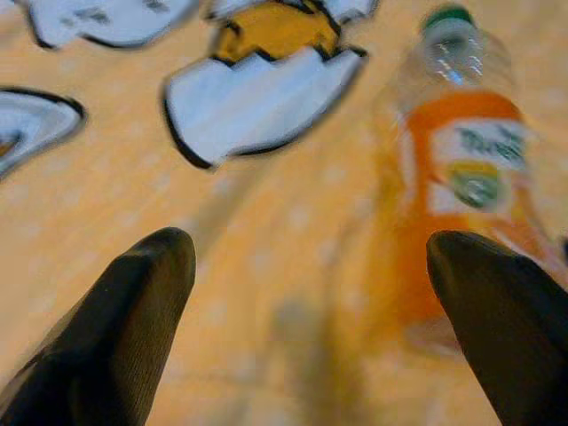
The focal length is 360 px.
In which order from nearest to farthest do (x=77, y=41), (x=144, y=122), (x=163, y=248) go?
(x=163, y=248), (x=144, y=122), (x=77, y=41)

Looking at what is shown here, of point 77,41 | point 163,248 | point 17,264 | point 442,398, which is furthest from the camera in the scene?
point 77,41

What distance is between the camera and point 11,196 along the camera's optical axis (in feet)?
0.69

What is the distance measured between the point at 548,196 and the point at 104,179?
0.23 meters

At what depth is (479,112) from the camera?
0.17m

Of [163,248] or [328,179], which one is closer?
[163,248]

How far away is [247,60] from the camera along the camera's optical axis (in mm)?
262

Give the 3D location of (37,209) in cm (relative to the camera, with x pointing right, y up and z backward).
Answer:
(-13.9, 0.0, -20.2)

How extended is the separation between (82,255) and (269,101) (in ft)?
0.46

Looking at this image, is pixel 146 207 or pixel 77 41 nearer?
pixel 146 207

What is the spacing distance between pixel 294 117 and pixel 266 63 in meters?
0.06

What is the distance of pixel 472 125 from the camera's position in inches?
6.36

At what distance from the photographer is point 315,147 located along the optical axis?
0.21 meters

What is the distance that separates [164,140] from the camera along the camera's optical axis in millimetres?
223

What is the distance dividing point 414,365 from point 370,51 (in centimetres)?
20.6

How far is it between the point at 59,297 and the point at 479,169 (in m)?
0.20

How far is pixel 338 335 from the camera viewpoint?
0.15 meters

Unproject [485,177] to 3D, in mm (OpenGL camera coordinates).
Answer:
(81, 13, -146)

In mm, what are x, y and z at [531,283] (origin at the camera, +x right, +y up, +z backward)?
(47, -14, -69)

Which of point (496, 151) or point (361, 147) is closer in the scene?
point (496, 151)

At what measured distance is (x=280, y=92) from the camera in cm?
23.8

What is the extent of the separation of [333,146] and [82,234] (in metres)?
0.14

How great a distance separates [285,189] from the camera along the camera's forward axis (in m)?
0.19
